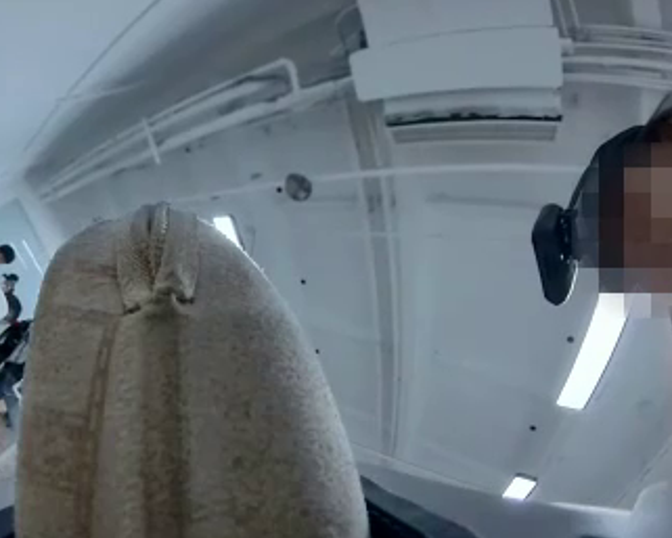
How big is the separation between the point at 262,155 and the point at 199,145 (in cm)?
82.5

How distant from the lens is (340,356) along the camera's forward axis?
3.75 meters

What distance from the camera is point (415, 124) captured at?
1.65 metres

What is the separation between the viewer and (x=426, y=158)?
6.970ft

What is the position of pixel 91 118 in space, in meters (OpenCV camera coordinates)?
(-2.066, -1.492, 2.189)

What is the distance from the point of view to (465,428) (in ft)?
10.53

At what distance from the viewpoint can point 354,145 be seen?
233.4cm

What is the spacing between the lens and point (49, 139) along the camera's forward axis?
2062mm

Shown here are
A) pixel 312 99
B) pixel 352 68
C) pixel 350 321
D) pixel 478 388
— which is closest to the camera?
pixel 352 68

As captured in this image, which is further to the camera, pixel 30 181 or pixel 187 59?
pixel 30 181

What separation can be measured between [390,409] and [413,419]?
0.29m

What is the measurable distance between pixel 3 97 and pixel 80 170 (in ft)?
6.98

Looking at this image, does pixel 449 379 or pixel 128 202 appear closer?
pixel 449 379

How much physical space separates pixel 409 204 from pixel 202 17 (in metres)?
1.83

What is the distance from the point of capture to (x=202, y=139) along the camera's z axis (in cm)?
307.1

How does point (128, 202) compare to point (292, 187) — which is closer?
point (292, 187)

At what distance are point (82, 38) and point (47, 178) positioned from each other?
12.102 feet

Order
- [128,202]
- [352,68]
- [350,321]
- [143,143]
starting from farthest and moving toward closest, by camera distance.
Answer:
[128,202], [350,321], [143,143], [352,68]

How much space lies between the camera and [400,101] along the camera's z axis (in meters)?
1.65

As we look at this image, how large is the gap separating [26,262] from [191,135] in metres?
3.83

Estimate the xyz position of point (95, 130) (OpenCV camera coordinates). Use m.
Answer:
(-2.475, -1.658, 2.698)

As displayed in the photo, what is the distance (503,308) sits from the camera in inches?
100.78

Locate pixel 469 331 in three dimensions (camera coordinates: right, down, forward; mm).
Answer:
(1147, 499, 2767)
